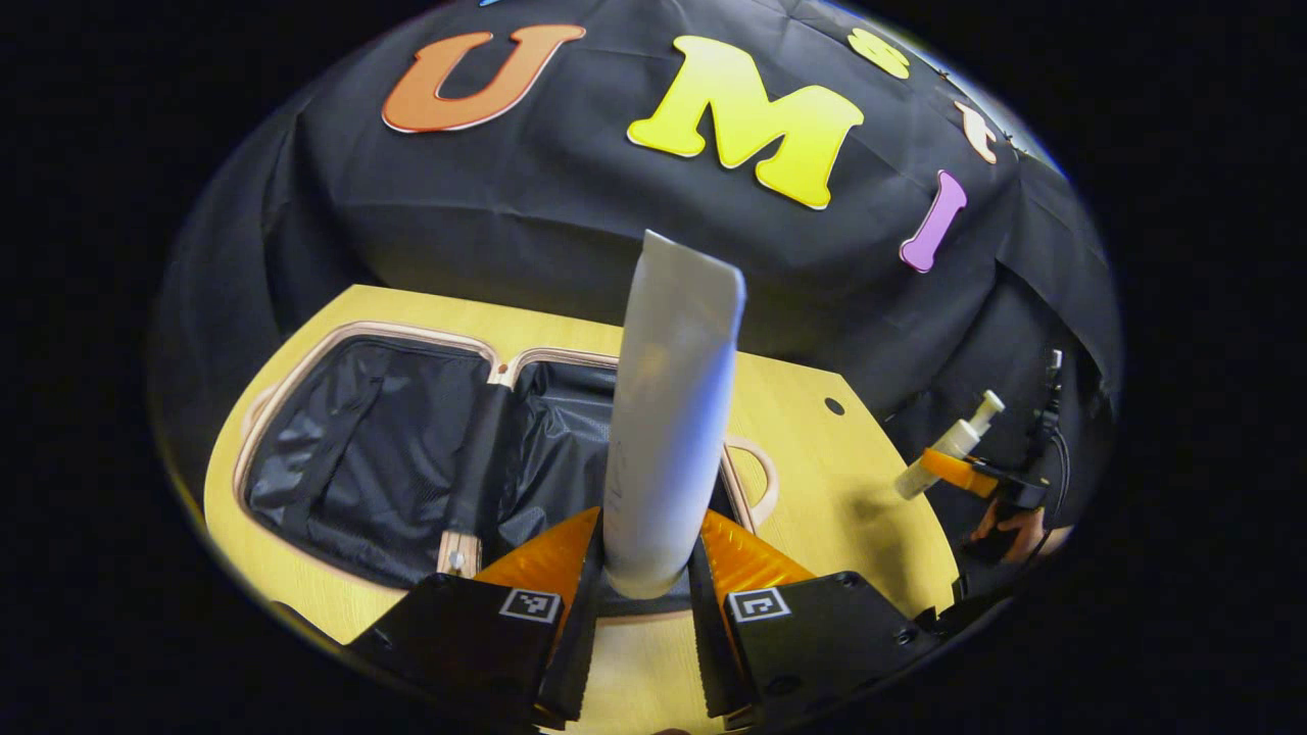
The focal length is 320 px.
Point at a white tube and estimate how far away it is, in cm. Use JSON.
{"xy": [687, 289], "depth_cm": 6.6}
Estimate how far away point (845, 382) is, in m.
0.70
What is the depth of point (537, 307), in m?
0.50
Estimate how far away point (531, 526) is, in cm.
22.6
